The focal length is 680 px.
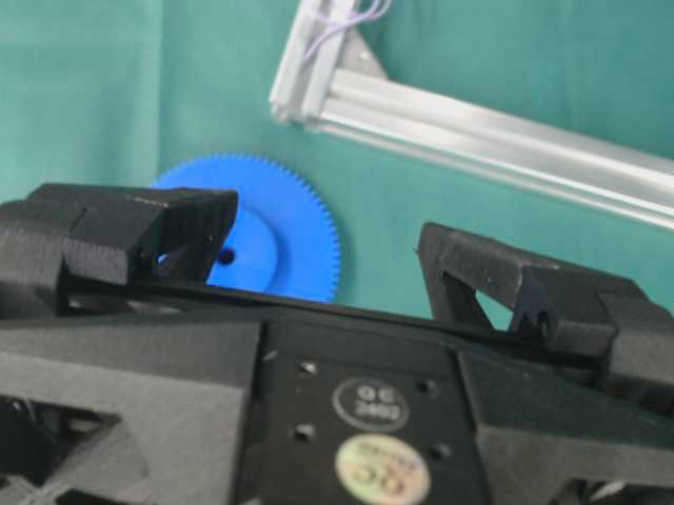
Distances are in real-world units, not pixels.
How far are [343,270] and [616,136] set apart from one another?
0.158 meters

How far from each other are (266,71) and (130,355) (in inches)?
11.84

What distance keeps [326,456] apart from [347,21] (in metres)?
0.308

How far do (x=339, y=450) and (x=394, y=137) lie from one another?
277 millimetres

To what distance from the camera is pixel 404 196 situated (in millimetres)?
358

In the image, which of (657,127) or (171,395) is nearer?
(171,395)

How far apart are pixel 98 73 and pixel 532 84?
0.770 ft

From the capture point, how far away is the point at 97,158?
0.371 meters

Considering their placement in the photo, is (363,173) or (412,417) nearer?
(412,417)

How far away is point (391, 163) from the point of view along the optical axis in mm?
359

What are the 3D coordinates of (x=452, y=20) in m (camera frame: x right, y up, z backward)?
(0.064, 0.130, -0.368)

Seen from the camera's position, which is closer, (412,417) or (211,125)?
(412,417)

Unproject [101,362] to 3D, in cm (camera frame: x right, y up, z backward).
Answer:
(-3.0, -1.3, -8.9)

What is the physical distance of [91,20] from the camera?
0.378 m

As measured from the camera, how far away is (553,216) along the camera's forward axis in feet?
1.154

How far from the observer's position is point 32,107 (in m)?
0.376

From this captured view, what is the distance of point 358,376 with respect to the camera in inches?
3.61

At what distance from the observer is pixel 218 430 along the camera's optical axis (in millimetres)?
89

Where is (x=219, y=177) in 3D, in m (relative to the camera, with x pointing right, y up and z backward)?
(-0.059, 0.044, -0.357)

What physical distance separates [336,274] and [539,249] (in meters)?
0.105

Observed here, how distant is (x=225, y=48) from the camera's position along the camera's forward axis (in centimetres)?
37.1
